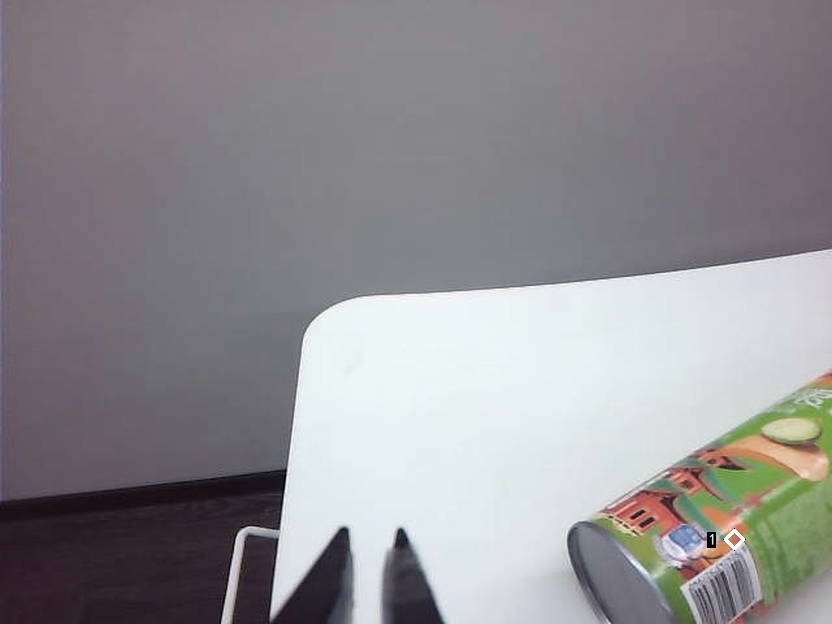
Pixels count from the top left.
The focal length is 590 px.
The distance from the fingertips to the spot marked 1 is nineteen centimetres.
